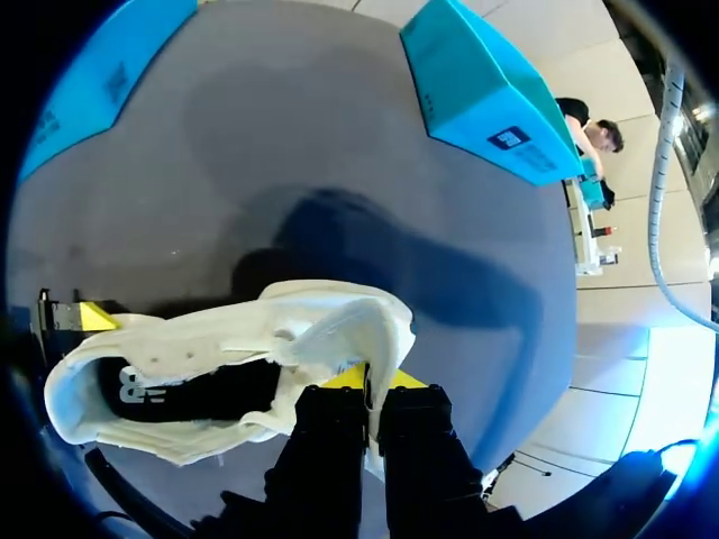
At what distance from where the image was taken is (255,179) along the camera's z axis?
0.177 meters

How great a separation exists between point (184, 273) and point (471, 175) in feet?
1.225

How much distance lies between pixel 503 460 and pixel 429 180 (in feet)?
1.982

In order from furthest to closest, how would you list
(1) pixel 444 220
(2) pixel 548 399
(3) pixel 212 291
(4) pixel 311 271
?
(2) pixel 548 399, (1) pixel 444 220, (4) pixel 311 271, (3) pixel 212 291

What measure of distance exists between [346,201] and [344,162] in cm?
4.4

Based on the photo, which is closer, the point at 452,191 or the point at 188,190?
the point at 188,190

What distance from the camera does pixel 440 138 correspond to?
28.0cm

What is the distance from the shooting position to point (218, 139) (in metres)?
0.158

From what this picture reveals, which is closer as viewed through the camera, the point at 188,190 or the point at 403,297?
the point at 188,190

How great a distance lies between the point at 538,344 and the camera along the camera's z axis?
40.8 cm

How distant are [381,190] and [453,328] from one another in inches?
7.23

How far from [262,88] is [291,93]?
0.116 ft

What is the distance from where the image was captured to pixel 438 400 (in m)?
0.077

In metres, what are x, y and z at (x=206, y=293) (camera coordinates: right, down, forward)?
(-0.137, 0.014, 0.156)

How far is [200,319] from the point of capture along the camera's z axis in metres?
0.115

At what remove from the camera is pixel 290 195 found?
19.3 cm

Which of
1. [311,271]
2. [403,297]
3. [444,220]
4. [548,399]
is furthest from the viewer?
[548,399]

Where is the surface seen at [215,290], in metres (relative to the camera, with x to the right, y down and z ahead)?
(-0.129, 0.011, 0.160)

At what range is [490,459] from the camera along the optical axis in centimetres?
33.2

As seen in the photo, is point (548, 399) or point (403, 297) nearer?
point (403, 297)

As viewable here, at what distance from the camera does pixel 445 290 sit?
273 mm

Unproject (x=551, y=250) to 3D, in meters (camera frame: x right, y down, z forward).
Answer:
(0.428, -0.061, 0.457)

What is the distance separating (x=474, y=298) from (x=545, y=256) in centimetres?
29.6
